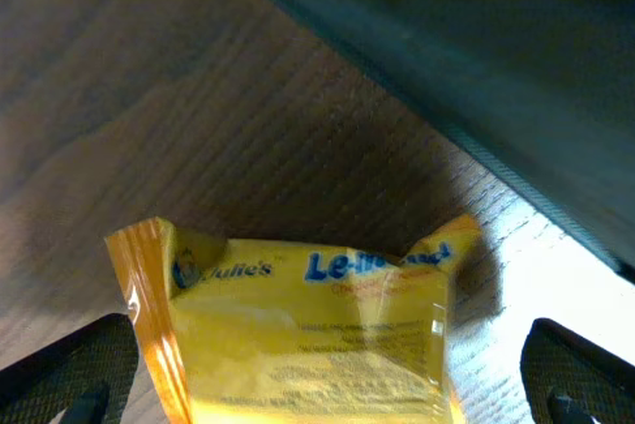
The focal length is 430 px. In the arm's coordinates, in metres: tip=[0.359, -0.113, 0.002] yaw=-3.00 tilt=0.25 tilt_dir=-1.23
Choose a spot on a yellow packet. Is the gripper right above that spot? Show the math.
Yellow packet: pixel (290, 330)
Where the gripper would land: (322, 339)
Gap right in the picture ≈ -0.006 m
Gap up in the picture ≈ 0.009 m
Picture right, in the arm's axes = (cos(yaw), sin(yaw)) = (cos(-3.00), sin(-3.00)) = (-0.990, -0.141)
Picture up, in the arm's axes = (-sin(yaw), cos(yaw)) = (0.141, -0.990)
Move = gap right × picture right + gap up × picture up = -0.006 × (-0.990, -0.141) + 0.009 × (0.141, -0.990) = (0.007, -0.008) m
New position = tip + move = (0.359, -0.113) + (0.007, -0.008) = (0.366, -0.121) m
Length of the move = √(0.007² + (-0.008)²) = 0.011 m
Lined up (within 0.02 m)? 0.011 < 0.02, so yes
